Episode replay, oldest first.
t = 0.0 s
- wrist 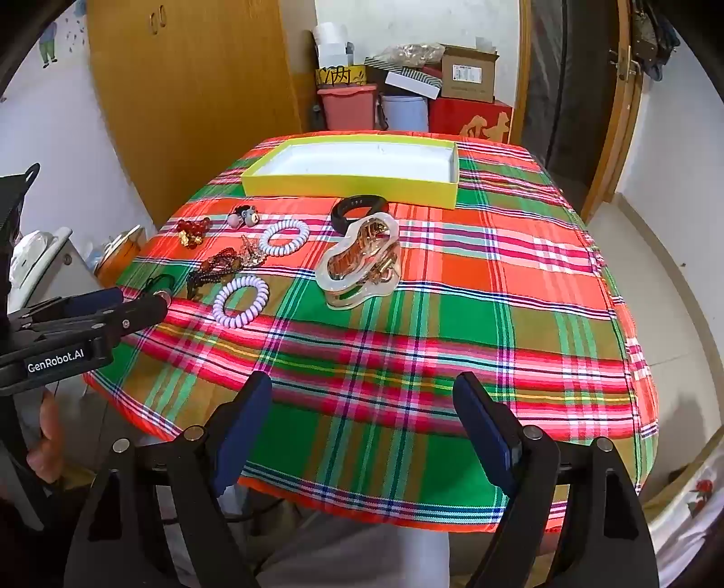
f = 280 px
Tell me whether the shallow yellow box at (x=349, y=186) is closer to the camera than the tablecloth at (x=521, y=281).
nope
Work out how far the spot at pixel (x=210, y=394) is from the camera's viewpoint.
17.0 centimeters
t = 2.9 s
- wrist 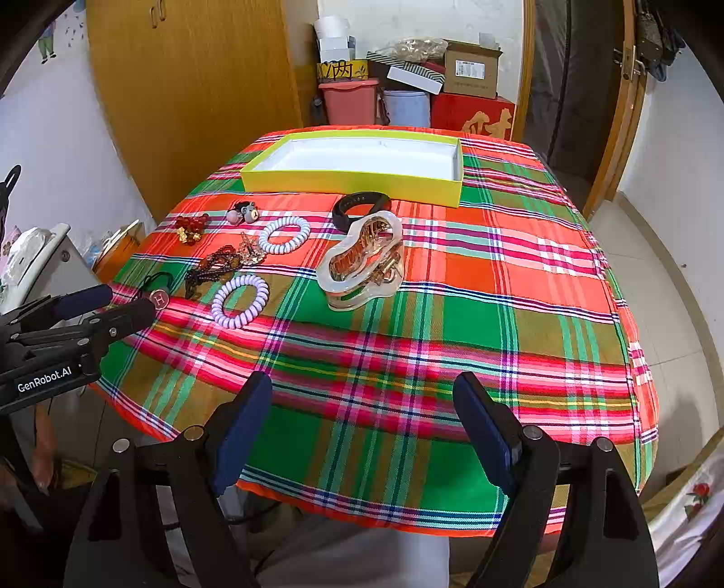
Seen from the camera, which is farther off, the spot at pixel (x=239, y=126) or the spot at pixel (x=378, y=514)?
the spot at pixel (x=239, y=126)
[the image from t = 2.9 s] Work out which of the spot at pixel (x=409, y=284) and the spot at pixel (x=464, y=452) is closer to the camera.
the spot at pixel (x=464, y=452)
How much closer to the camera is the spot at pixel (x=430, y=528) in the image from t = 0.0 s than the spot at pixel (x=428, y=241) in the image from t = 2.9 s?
13.6 centimeters
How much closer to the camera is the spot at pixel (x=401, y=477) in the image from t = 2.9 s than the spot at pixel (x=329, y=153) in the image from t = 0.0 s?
28.1 centimeters
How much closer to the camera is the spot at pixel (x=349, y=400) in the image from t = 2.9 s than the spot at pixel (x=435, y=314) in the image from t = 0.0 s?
3.9 centimeters
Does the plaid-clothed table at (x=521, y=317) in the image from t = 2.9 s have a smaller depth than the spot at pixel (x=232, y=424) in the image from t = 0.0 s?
nope
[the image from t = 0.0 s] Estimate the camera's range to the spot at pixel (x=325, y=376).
17.7 centimeters
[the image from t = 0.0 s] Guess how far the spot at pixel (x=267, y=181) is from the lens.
32.1 centimeters
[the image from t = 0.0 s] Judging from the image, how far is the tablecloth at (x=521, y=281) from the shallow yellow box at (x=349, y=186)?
21.2 centimeters
